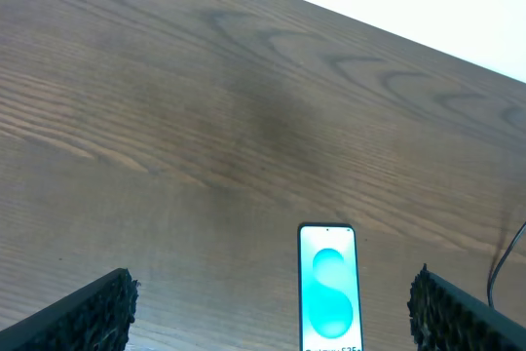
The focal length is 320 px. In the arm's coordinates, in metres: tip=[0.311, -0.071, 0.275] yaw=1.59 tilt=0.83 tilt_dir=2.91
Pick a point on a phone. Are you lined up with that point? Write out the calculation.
Phone: at (330, 326)
Going straight down, the gripper lands at: (207, 287)
Offset right in the image ≈ 0.143 m
Offset up in the image ≈ -0.041 m
Image right, in the arm's axes = (cos(yaw), sin(yaw)) = (cos(1.59), sin(1.59)) = (-0.019, 1.000)
Image up, in the arm's axes = (-sin(yaw), cos(yaw)) = (-1.000, -0.019)
Move = offset right * image right + offset up * image up = 0.143 * (-0.019, 1.000) + (-0.041) * (-1.000, -0.019) = (0.038, 0.144) m
Goal = tip + move = (0.311, -0.071) + (0.038, 0.144) = (0.349, 0.073) m
Length of the move = sqrt(0.038^2 + 0.144^2) = 0.149 m
Lined up (within 0.02 m)? 0.149 >= 0.02, so no
